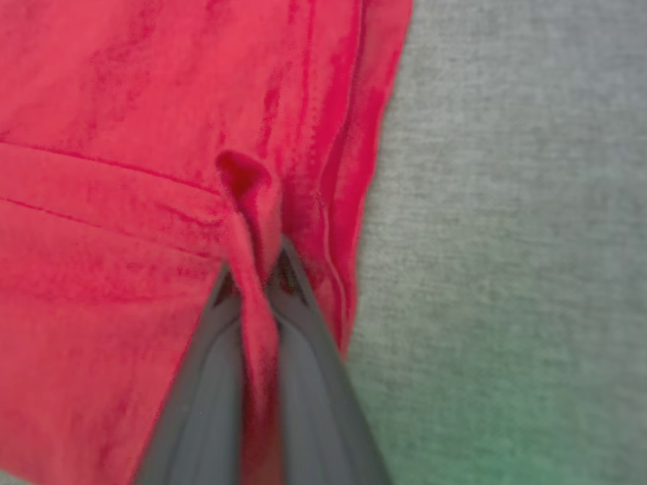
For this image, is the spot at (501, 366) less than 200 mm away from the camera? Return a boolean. true
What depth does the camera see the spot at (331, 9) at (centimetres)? 9.9 cm
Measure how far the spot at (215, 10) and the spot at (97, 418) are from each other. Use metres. 0.106 m
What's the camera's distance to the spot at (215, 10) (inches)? 4.1 in
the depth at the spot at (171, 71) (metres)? 0.101 m
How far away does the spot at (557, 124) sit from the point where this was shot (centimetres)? 9.6 cm
